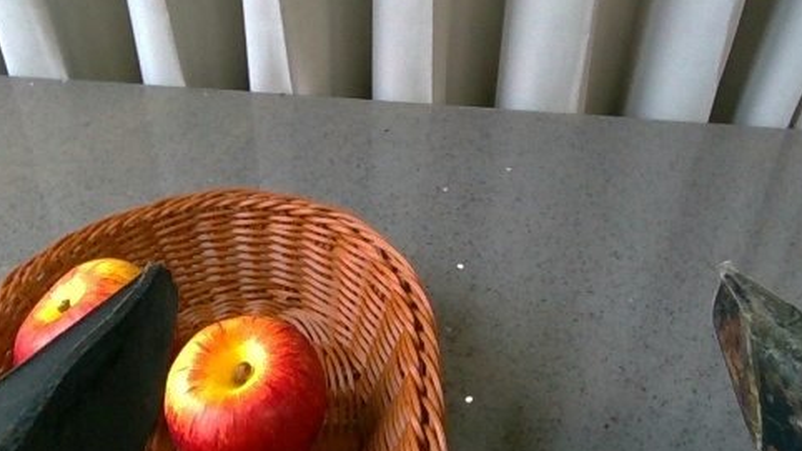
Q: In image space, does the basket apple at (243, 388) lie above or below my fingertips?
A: Below
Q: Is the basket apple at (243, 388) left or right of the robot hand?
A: Left
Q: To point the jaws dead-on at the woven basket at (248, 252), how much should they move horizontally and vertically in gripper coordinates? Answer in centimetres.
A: 8.9 cm to the left and 19.5 cm down
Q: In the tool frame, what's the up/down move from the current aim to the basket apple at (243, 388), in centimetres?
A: 16.0 cm down
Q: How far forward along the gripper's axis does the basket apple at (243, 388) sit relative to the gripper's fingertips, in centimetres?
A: 11.5 cm
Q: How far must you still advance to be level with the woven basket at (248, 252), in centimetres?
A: 25.0 cm
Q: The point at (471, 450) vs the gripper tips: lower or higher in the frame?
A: Lower
